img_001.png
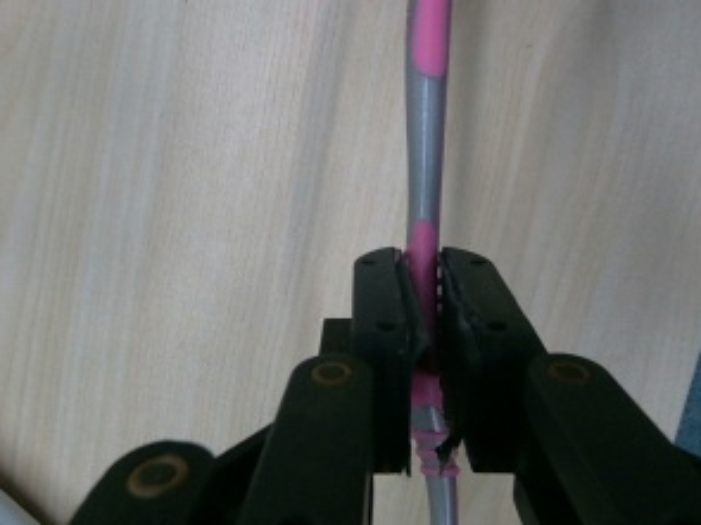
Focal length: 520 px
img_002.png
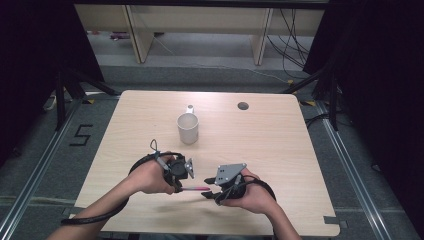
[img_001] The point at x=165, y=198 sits 0.169 meters from the camera.
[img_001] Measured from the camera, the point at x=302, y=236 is 0.168 meters away.
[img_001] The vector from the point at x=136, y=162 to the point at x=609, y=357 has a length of 0.168 meters.
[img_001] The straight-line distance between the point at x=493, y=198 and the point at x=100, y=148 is 0.127 meters.
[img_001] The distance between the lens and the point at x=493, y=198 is 0.164 meters.
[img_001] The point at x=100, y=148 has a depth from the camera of 0.168 meters.
